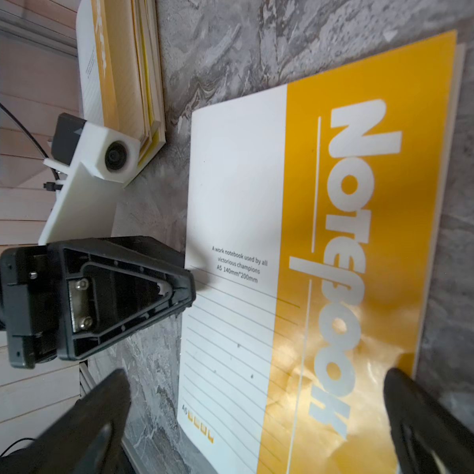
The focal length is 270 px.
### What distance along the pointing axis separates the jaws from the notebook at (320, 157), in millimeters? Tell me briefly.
About 60 mm.

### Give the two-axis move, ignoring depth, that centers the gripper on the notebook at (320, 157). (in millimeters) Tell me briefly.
26 mm to the right and 63 mm up.

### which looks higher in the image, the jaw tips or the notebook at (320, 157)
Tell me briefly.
The notebook at (320, 157) is higher in the image.

